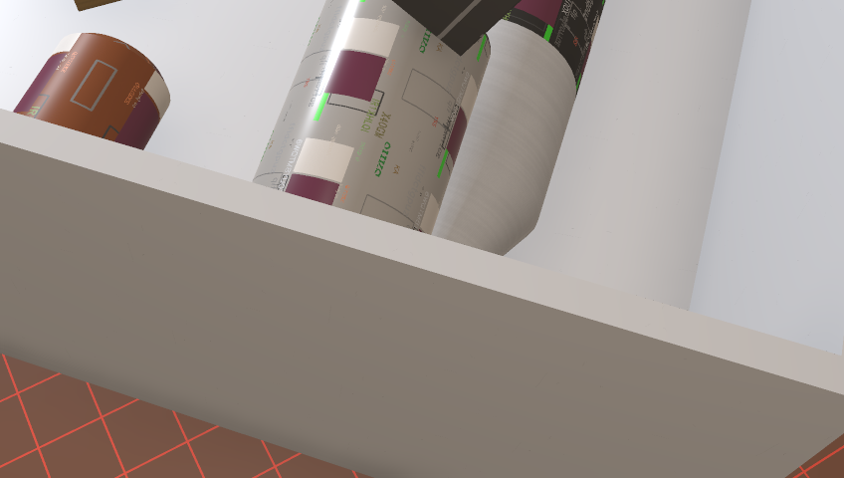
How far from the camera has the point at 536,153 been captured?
17.31 inches

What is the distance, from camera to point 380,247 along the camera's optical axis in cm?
24.6

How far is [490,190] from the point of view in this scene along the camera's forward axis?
1.386 ft

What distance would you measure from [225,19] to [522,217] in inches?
9.59

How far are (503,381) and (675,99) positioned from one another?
311mm

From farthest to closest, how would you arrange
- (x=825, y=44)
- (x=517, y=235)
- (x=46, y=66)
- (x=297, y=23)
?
(x=297, y=23)
(x=46, y=66)
(x=517, y=235)
(x=825, y=44)

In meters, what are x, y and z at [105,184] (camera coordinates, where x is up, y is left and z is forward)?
(0.015, 0.088, 0.261)

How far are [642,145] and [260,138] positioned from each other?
0.704 ft

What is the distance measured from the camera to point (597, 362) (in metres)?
0.258

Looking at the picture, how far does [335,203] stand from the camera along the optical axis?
338 mm

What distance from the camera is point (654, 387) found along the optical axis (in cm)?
26.0

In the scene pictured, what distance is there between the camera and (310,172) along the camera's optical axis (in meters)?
0.343

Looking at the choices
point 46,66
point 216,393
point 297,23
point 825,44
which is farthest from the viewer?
point 297,23

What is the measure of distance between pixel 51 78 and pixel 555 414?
1.022ft

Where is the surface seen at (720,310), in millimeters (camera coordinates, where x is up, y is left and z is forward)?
(-30, -127, 401)

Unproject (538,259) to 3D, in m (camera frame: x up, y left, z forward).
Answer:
(-0.011, -0.061, 0.492)

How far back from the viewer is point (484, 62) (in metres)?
0.392

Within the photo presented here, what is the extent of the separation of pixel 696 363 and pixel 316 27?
0.718ft

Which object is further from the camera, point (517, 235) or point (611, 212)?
point (611, 212)

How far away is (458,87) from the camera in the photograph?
1.224 feet

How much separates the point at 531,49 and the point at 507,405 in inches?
8.21

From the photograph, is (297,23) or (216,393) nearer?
(216,393)
